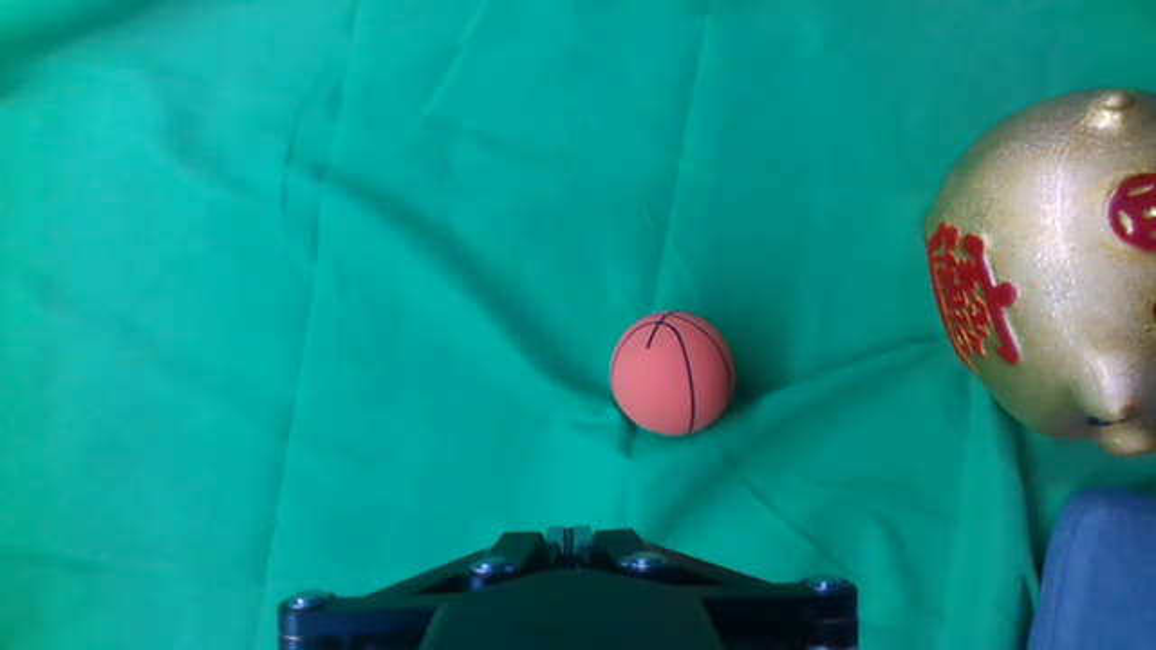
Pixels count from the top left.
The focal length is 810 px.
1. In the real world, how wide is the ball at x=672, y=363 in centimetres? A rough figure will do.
about 6 centimetres
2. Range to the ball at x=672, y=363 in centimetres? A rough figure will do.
about 38 centimetres
